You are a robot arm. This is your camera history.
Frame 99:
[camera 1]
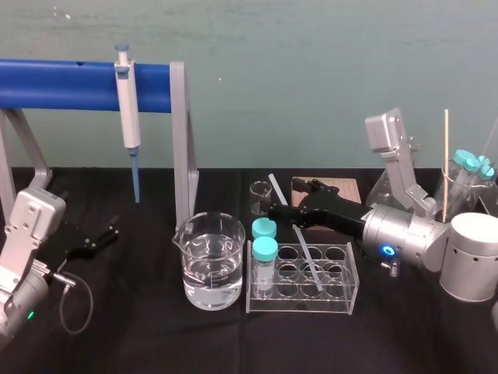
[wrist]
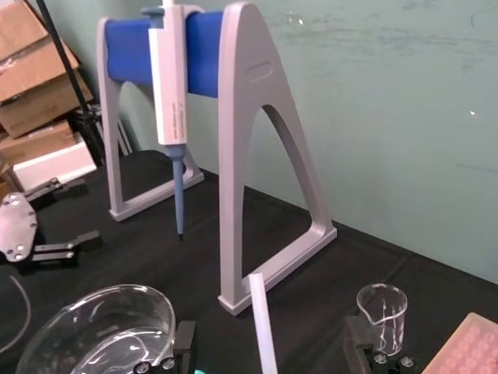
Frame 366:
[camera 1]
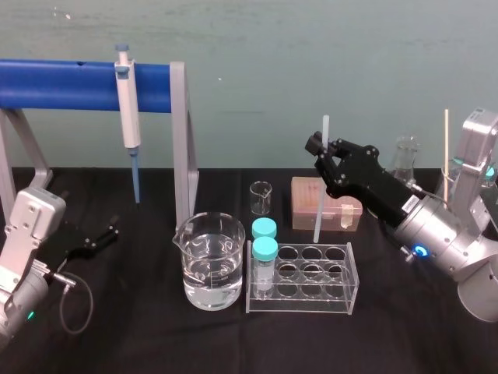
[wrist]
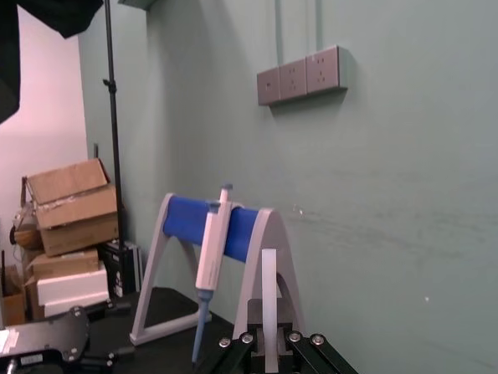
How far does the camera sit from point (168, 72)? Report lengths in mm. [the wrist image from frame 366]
around 1356 millimeters
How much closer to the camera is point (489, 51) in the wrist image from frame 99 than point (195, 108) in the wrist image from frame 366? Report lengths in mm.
721 millimeters
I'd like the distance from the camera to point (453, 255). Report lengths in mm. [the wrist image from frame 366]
around 586 millimeters
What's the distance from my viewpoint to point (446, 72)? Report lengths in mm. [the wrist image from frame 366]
around 576 millimeters
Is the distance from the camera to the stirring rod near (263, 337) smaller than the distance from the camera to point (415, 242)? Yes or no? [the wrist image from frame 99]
yes
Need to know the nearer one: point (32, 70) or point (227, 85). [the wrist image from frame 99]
point (227, 85)
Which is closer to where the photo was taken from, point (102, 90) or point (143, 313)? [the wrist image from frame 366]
point (143, 313)
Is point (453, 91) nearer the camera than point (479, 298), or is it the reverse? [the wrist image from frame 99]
point (479, 298)
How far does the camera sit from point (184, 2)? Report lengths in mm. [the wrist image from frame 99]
around 930 millimeters
